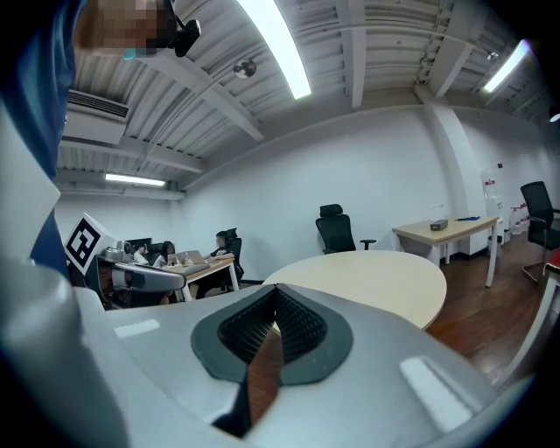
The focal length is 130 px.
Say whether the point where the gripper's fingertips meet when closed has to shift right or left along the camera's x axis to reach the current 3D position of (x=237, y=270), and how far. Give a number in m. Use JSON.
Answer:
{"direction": "left", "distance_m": 0.582}

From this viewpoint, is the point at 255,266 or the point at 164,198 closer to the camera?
the point at 255,266

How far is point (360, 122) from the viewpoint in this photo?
1.381 meters

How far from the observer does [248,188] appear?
2.162m

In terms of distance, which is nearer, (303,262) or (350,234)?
(303,262)

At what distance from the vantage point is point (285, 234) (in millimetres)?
1945

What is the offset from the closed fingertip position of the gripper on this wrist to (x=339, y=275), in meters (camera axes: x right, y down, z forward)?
(0.318, 0.225, 0.522)

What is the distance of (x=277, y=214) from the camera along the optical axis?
197.7 centimetres

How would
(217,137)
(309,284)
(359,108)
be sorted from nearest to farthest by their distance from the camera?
(309,284) < (359,108) < (217,137)

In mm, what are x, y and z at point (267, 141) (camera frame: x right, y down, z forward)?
(-187, -1266, 1886)

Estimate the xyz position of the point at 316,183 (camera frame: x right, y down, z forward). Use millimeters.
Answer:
(502, -524, 1720)

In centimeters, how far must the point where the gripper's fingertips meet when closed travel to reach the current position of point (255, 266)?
225.9

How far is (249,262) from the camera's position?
2248 millimetres

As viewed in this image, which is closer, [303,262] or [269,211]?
[303,262]

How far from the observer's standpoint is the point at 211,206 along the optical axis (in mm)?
2571

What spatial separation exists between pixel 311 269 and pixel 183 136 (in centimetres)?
255.7

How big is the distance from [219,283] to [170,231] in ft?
9.440

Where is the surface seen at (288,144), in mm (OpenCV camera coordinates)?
(137, -1168, 1836)

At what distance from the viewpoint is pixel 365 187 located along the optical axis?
1.463 m

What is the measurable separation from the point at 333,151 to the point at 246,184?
145.5cm

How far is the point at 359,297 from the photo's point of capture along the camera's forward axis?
0.396m

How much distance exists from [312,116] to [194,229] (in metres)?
3.306

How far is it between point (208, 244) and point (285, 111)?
2913 mm

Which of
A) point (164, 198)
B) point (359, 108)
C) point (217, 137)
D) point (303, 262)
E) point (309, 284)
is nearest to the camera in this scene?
point (309, 284)

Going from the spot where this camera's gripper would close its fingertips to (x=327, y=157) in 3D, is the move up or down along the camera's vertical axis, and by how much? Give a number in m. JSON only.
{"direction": "up", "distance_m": 0.916}

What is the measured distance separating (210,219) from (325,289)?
2.675 meters

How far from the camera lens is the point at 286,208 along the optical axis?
6.292 ft
